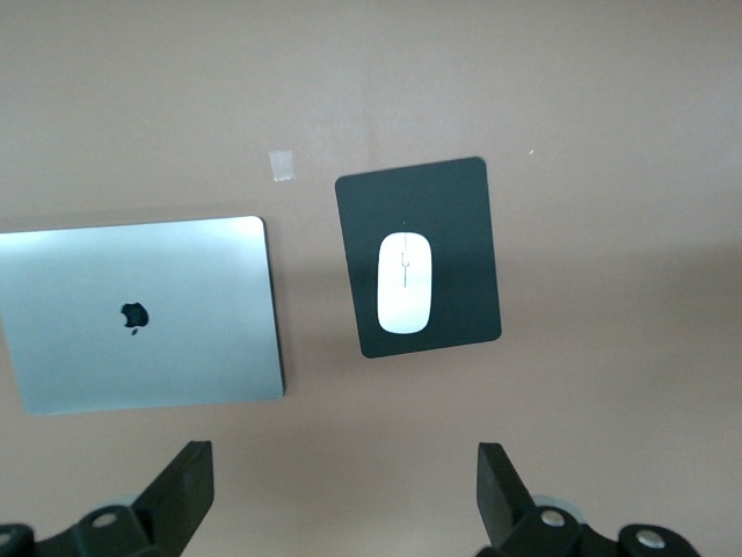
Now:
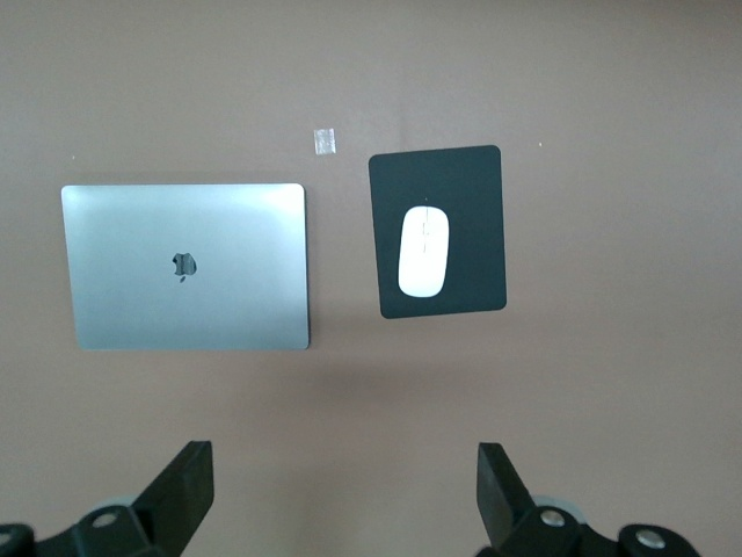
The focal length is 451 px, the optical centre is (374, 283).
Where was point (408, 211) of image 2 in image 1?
[384, 239]
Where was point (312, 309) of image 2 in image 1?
[284, 353]
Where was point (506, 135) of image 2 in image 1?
[491, 144]
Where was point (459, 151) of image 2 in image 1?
[438, 166]
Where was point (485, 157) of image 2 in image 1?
[468, 171]
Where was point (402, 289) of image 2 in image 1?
[383, 326]
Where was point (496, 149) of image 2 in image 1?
[481, 160]
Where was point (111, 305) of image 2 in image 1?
[58, 365]
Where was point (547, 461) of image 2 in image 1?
[554, 497]
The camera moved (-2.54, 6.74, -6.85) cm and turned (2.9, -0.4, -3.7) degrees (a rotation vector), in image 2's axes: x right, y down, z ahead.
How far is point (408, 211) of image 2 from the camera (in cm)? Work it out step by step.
In image 1: (384, 239)
Lens distortion: small
With the camera's turn undone = (384, 239) rotated by (-2.9, 0.4, 3.7) degrees = (389, 263)
Disparity in y = 263 - 211 = 52 px
Pixels from centre = 263 - 283 = -20 px
Depth = (focal length * move down - pixels from centre * move ahead) / disparity = (451 * 6.74 - (-20) * (-6.85)) / 52 = (3039.74 - 137) / 52 = 2902.74 / 52 = 55.8 cm
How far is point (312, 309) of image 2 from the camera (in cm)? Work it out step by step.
In image 1: (284, 353)
Lens distortion: small
With the camera's turn undone = (284, 353) rotated by (-2.9, 0.4, 3.7) degrees = (281, 371)
Disparity in y = 371 - 309 = 62 px
Pixels from centre = 371 - 283 = 88 px
Depth = (focal length * move down - pixels from centre * move ahead) / disparity = (451 * 6.74 - 88 * (-6.85)) / 62 = (3039.74 - (-602.8)) / 62 = 3642.54 / 62 = 58.8 cm
